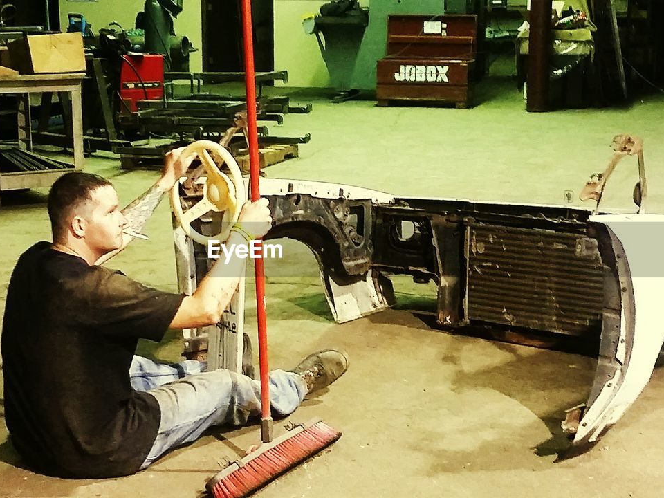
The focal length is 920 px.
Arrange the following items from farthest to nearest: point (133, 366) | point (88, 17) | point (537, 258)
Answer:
point (88, 17), point (537, 258), point (133, 366)

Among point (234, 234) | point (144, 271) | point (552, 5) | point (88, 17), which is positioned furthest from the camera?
point (88, 17)

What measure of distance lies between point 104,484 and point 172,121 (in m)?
6.25

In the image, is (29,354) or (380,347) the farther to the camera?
(380,347)

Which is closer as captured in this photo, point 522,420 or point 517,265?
point 522,420

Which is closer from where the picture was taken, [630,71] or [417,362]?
[417,362]

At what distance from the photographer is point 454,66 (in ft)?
39.7

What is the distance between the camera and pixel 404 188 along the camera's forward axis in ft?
23.7

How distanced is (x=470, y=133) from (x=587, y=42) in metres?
2.50

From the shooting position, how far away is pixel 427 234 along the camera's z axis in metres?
4.37

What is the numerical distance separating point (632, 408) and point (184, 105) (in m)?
6.67

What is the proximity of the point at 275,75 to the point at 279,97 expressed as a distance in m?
0.90

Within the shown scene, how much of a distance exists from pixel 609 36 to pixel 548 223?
9.20 meters

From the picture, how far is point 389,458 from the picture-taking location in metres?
3.15

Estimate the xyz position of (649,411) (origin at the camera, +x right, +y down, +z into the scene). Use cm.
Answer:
(121, 62, 352)

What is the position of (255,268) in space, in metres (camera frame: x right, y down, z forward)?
(-0.24, 0.06, 2.95)

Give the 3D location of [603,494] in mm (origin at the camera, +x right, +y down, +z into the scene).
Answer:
(853, 771, 2911)

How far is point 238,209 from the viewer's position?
2.83m

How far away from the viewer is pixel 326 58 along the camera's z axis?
45.3 feet

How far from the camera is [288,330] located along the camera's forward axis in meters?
4.43

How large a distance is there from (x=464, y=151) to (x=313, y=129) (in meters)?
2.23

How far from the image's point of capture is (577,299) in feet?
13.1

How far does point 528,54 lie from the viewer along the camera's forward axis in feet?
37.8
